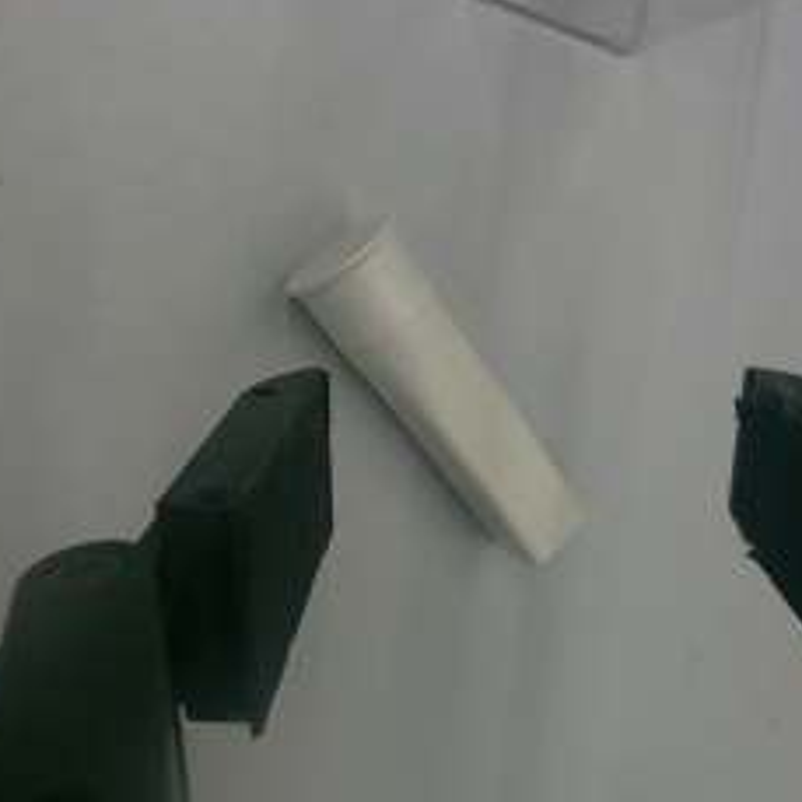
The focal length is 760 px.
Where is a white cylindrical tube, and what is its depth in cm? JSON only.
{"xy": [358, 285], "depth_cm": 14.9}
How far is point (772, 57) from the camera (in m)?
0.227
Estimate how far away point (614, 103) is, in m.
0.202
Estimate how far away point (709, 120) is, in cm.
21.8
